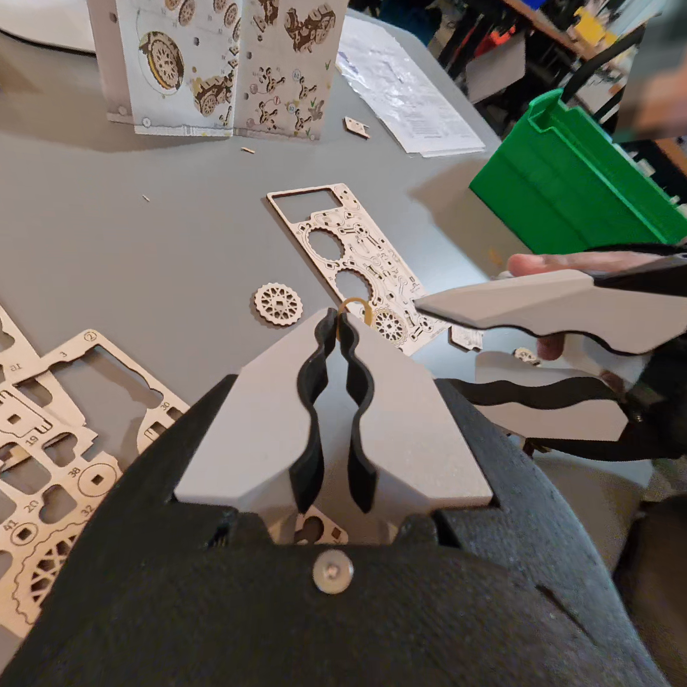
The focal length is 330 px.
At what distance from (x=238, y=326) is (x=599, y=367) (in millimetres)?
202

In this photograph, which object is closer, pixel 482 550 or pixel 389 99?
pixel 482 550

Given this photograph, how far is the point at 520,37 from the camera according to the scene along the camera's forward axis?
94.79 inches

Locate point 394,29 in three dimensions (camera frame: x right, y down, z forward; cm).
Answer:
(8.9, -56.3, 59.8)

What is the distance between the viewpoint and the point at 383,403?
0.087 meters

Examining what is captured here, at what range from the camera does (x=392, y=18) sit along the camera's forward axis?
7.845 feet

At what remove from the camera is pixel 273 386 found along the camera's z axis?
91mm

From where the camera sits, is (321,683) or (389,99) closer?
(321,683)

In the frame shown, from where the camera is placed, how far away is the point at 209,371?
7.03 inches

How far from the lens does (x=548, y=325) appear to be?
13.2 centimetres

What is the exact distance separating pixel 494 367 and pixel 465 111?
58.5 cm

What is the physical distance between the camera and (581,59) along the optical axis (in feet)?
9.707

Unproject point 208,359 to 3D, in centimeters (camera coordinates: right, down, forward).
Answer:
(-7.5, 0.9, 18.2)

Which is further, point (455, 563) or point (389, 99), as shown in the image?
point (389, 99)

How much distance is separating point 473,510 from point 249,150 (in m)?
0.301

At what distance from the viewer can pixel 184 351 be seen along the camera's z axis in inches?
6.98

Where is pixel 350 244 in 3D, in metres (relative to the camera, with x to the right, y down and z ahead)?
(0.005, -0.083, 0.277)

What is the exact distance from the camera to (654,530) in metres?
0.276

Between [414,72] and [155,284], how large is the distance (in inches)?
22.76

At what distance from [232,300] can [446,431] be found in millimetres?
164
